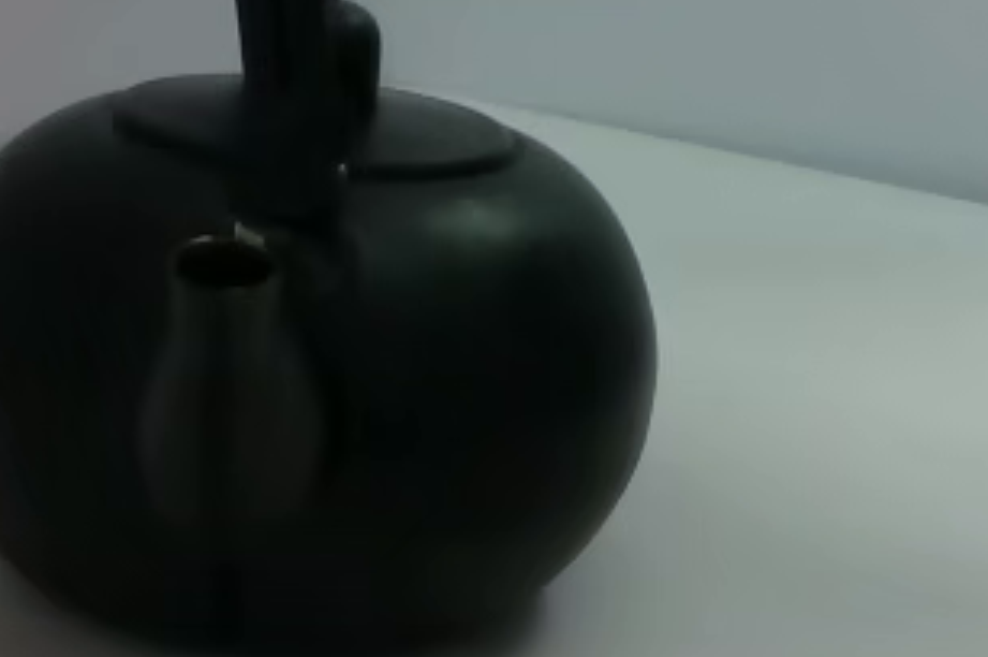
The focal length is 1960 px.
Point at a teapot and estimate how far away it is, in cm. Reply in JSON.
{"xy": [288, 339], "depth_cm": 27.2}
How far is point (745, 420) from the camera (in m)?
0.495
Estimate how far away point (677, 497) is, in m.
0.439
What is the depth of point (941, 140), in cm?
79.6
